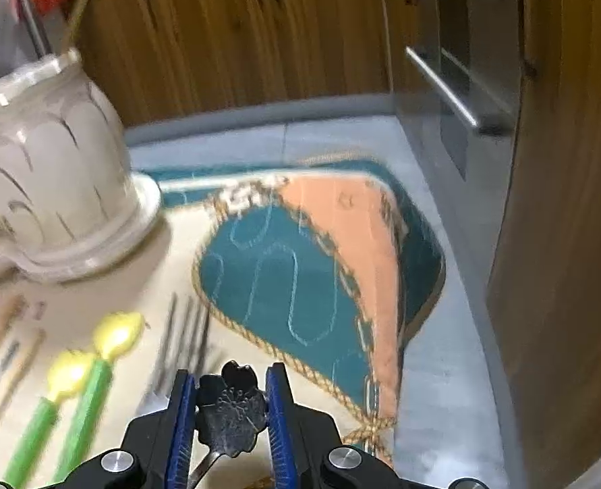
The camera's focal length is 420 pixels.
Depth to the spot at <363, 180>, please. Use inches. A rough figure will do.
10
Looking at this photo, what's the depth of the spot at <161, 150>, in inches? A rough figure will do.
63
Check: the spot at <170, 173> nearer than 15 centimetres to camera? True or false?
false
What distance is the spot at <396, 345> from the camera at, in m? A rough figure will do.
0.18
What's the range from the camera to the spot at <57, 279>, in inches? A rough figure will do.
8
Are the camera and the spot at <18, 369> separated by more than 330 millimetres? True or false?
false
